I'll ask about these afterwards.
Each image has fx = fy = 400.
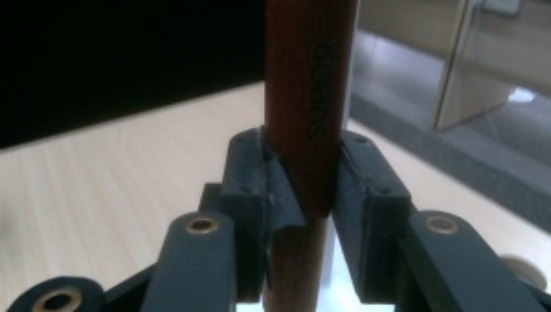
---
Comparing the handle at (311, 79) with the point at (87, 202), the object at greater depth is the point at (87, 202).
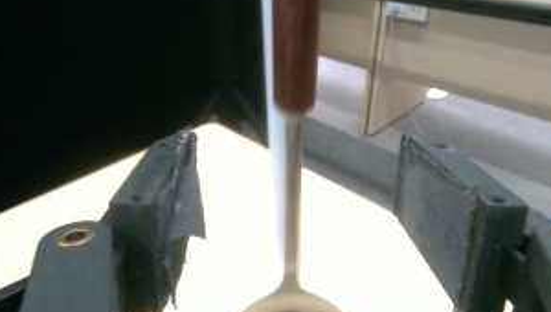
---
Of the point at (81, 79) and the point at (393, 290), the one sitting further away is the point at (81, 79).
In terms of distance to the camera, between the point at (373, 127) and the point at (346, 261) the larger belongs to the point at (373, 127).
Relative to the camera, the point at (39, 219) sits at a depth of 54.0 centimetres.
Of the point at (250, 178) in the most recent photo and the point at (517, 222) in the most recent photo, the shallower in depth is the point at (517, 222) in the most recent photo.
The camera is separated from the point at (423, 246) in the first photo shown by 6.8 centimetres.
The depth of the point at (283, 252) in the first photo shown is 11.0 centimetres.
